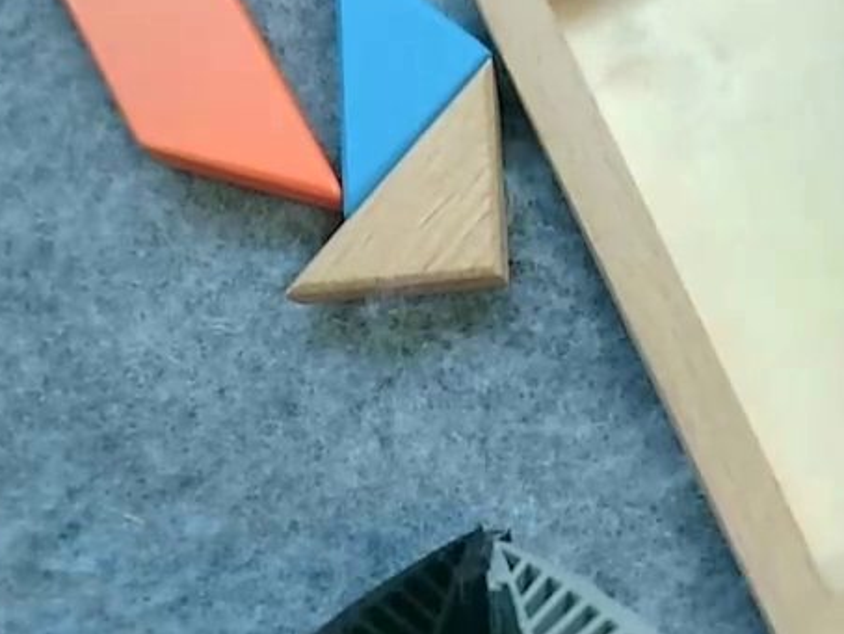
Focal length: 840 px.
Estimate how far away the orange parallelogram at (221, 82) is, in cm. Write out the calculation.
Real size: about 2.5 cm
Endpoints: (133, 129), (271, 56)
Size in pixels = sqrt((271 - 133)^2 + (129 - 56)^2) = 156 px
Distance from the camera = focal length * real size / size in pixels = 840 * 2.5 / 156 = 13.5 cm
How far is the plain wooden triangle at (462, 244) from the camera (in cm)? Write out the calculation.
Real size: about 2.4 cm
Endpoints: (386, 178), (505, 282)
Size in pixels = sqrt((505 - 386)^2 + (282 - 178)^2) = 158 px
Distance from the camera = focal length * real size / size in pixels = 840 * 2.4 / 158 = 12.8 cm
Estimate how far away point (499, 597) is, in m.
0.11
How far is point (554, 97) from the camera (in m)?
0.13
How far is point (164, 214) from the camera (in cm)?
14.2
